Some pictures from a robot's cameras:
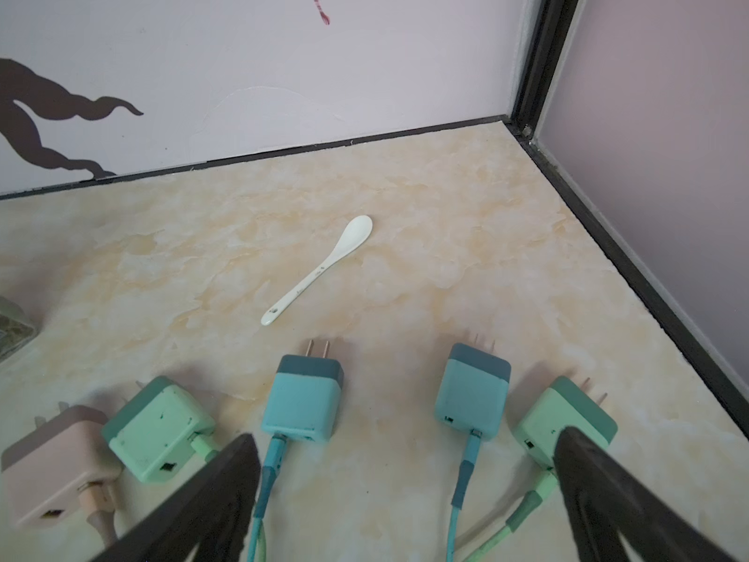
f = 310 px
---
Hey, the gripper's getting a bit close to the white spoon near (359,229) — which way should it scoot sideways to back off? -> Right
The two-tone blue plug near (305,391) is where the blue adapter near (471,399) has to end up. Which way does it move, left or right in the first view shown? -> Left
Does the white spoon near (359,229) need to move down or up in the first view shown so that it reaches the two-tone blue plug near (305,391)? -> Down
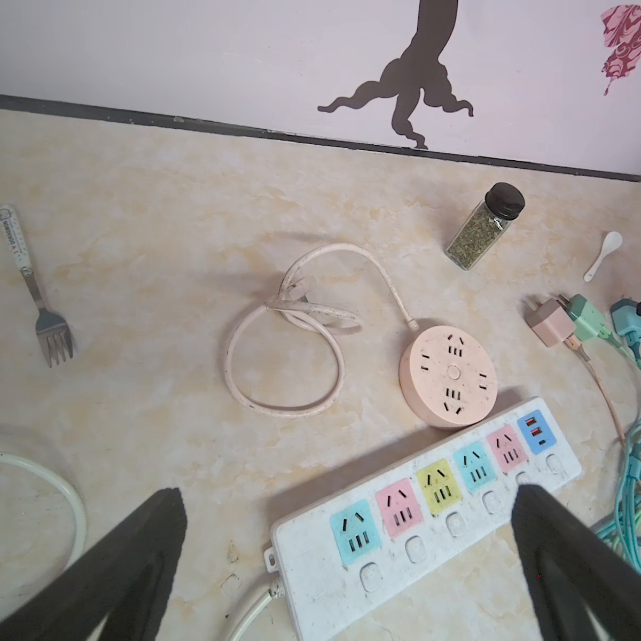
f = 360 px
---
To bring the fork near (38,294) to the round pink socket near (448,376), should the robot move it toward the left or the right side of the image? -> Right
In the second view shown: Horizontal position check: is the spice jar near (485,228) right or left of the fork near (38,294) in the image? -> Right
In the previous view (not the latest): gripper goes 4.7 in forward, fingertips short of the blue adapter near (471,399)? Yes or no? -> No
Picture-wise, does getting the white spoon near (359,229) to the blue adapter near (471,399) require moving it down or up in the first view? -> Down
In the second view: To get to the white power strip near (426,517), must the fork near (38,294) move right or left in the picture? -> Right
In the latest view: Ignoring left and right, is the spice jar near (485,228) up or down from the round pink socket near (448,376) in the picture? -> Up
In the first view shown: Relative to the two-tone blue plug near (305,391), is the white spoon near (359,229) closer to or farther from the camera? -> Farther
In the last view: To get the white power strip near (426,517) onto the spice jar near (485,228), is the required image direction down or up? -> Up
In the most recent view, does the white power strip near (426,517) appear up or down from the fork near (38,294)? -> Down
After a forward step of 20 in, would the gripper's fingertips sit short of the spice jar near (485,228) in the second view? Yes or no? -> No
